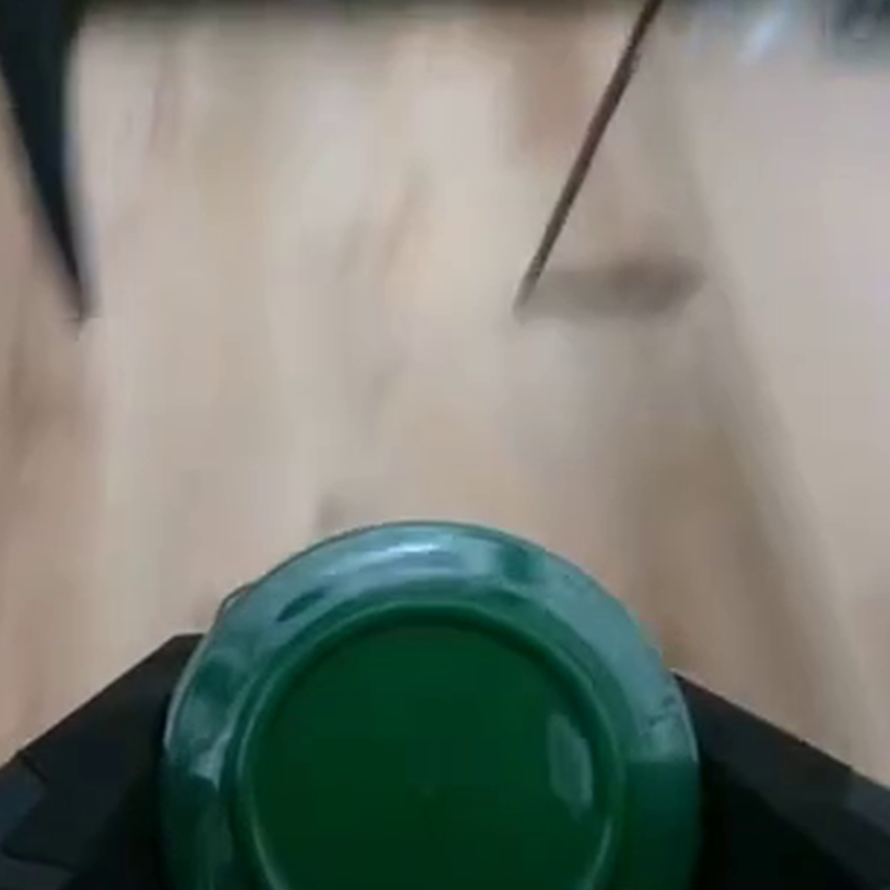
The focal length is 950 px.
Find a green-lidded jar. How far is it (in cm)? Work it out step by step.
Pixel: (433, 789)
Opposite edges: (164, 780), (695, 780)
Size in the image = 695 - 164 = 531 px
Actual size ≈ 4.3 cm
Depth = focal length * actual size / size in the image = 950 * 4.3 / 531 = 7.7 cm
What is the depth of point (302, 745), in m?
0.075
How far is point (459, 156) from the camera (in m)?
0.510
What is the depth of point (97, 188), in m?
0.489
